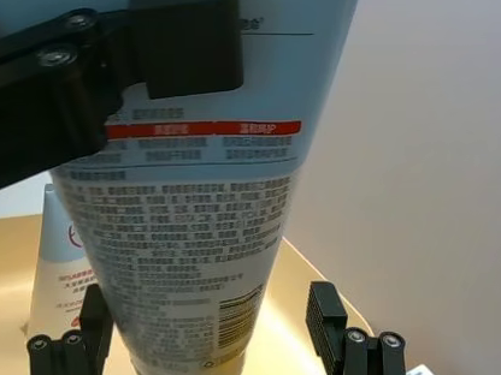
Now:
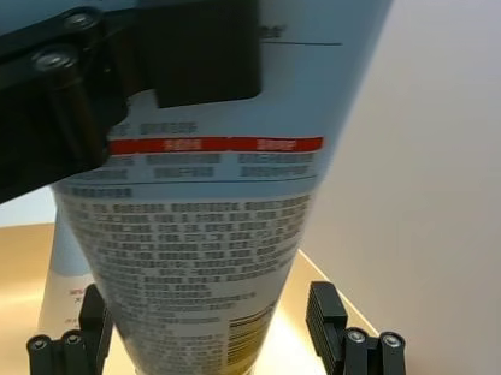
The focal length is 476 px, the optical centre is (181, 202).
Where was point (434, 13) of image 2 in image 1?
[403, 3]
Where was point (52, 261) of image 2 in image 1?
[41, 250]
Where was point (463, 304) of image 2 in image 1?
[435, 281]
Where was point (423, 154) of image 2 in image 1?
[396, 139]
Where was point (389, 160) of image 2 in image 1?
[365, 145]
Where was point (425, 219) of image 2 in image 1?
[399, 201]
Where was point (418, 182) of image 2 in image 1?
[392, 165]
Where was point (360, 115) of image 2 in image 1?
[337, 103]
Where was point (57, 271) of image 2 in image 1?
[46, 258]
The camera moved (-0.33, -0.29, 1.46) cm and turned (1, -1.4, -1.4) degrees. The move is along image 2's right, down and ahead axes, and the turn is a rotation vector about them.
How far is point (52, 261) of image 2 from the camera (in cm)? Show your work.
Match in image 1: (41, 250)
Lens distortion: small
With the camera's turn undone = (41, 250) rotated by (-1, 1.4, 1.4) degrees = (52, 255)
Parallax in y = 255 - 261 = -6 px, too small to triangulate
Depth: about 32.6 cm
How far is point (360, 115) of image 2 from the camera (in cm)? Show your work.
Match in image 1: (337, 103)
Lens distortion: small
With the camera's turn undone = (337, 103) rotated by (-1, 1.4, 1.4) degrees = (352, 115)
Parallax in x = 352 - 360 = -8 px, too small to triangulate
Depth: about 44.6 cm
